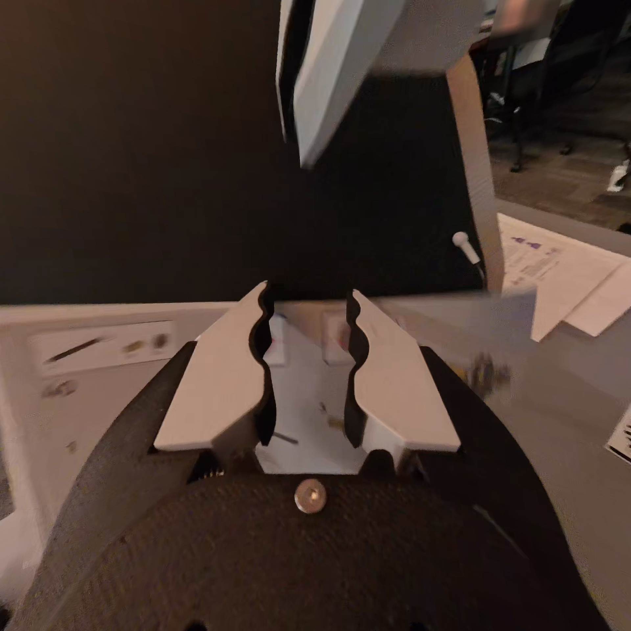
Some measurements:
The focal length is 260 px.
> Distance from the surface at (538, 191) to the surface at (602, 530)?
~2112 millimeters
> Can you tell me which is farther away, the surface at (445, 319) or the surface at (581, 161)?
The surface at (581, 161)
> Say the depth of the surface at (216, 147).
~132 millimeters
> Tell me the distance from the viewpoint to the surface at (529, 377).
~334 millimeters
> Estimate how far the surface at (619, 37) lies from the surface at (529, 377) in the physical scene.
~4937 millimeters
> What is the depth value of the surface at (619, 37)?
~2828 millimeters
